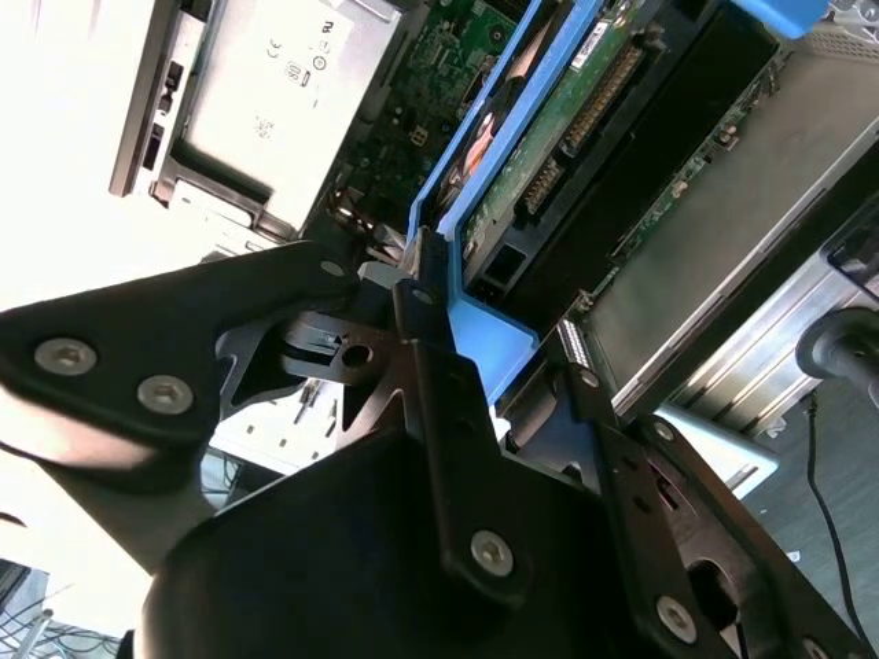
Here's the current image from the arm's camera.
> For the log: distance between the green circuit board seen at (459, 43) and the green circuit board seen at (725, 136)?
8.4 inches.
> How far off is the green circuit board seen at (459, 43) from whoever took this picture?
15.4 inches.
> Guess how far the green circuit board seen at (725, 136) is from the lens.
16.2 inches.
